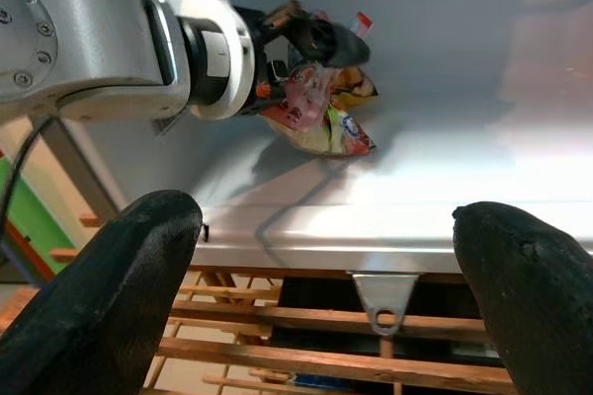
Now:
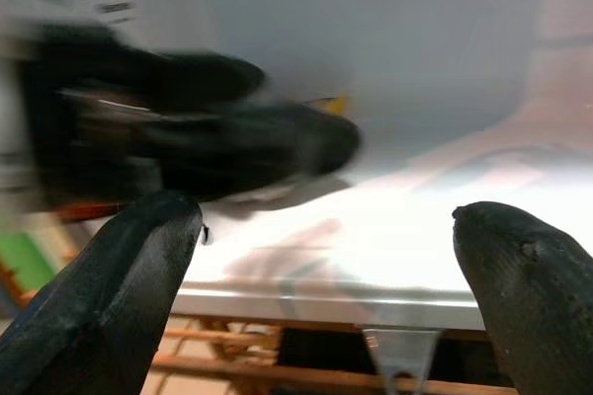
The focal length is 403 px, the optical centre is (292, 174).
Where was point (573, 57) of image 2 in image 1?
[555, 23]
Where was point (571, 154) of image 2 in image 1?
[547, 117]
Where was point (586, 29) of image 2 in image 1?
out of view
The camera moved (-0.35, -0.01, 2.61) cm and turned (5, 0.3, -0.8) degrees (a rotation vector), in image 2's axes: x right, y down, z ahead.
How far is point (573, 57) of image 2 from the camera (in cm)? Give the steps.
In image 1: (555, 23)
Lens distortion: small
Without the rotation = (555, 23) rotated by (-5, -0.3, 0.8) degrees = (547, 66)
Shift in x = 547 − 573 = -26 px
Pixels from centre = 547 − 292 = 255 px
Depth = (focal length × move right − pixels from centre × move ahead) ÷ shift = (403 × (-0.35) − 255 × 2.61) ÷ (-26) = (-141.05 − 665.55) ÷ (-26) = -806.6 ÷ (-26) = 31.0 cm
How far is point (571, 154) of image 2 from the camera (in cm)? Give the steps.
In image 1: (547, 117)
Lens distortion: small
Without the rotation = (547, 117) rotated by (-5, -0.3, 0.8) degrees = (543, 156)
Shift in x = 543 − 571 = -28 px
Pixels from centre = 543 − 292 = 251 px
Depth = (focal length × move right − pixels from centre × move ahead) ÷ shift = (403 × (-0.35) − 251 × 2.61) ÷ (-28) = (-141.05 − 655.11) ÷ (-28) = -796.16 ÷ (-28) = 28.4 cm
